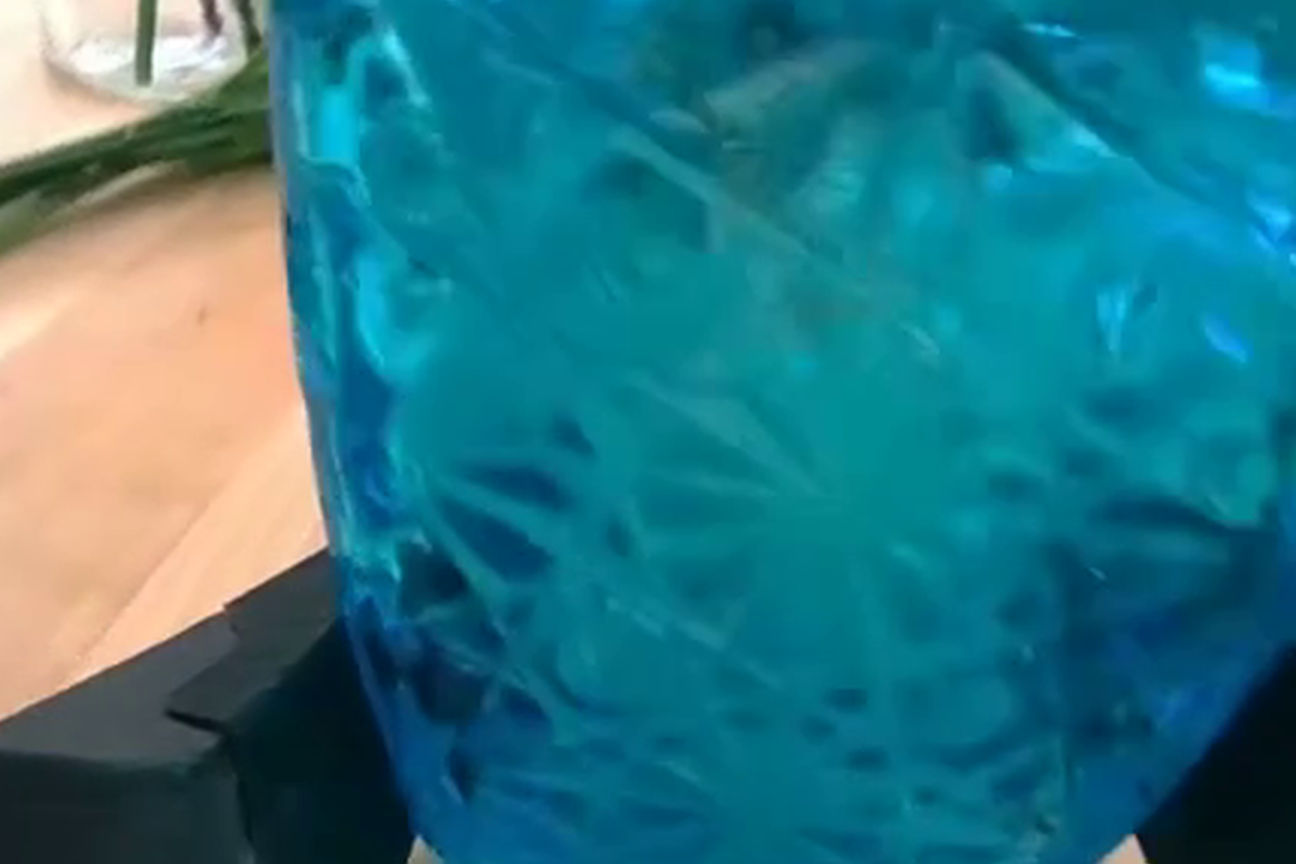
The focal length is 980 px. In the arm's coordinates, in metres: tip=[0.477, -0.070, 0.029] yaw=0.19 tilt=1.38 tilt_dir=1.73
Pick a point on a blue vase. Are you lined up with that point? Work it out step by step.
Blue vase: pixel (913, 176)
Going straight down, the gripper lands at: (690, 739)
Error right in the picture ≈ -0.005 m, after correcting for the viewing angle (in raw pixels, the point is right of the landing spot)
Error up in the picture ≈ -0.034 m, after correcting for the viewing angle (in raw pixels, the point is above the landing spot)
Picture right, in the arm's axes = (cos(yaw), sin(yaw)) = (cos(0.19), sin(0.19)) = (0.982, 0.189)
Picture up, in the arm's axes = (-sin(yaw), cos(yaw)) = (-0.189, 0.982)
Move = error right × picture right + error up × picture up = -0.005 × (0.982, 0.189) + (-0.034) × (-0.189, 0.982) = (0.002, -0.034) m
New position = tip + move = (0.477, -0.070) + (0.002, -0.034) = (0.479, -0.104) m
Length of the move = √(0.002² + (-0.034)²) = 0.034 m
Lined up (within 0.02 m)? 0.034 ≥ 0.02, so no
